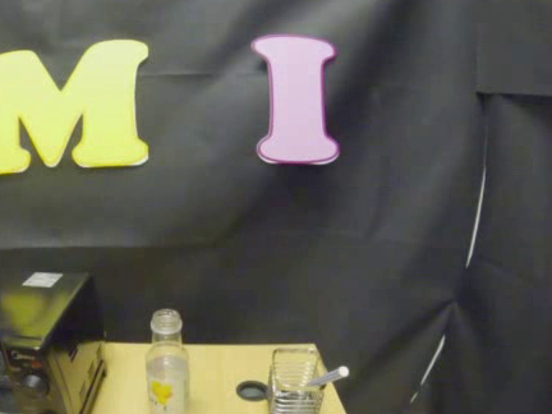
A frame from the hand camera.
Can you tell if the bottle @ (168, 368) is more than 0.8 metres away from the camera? no
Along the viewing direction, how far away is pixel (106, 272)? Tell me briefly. Estimated at 0.765 metres.
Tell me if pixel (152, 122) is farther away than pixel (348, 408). no
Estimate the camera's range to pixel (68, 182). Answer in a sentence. The depth is 0.736 metres.
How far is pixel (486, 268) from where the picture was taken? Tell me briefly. 0.831 metres from the camera.
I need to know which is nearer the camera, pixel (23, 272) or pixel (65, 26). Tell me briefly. Pixel (23, 272), I think.
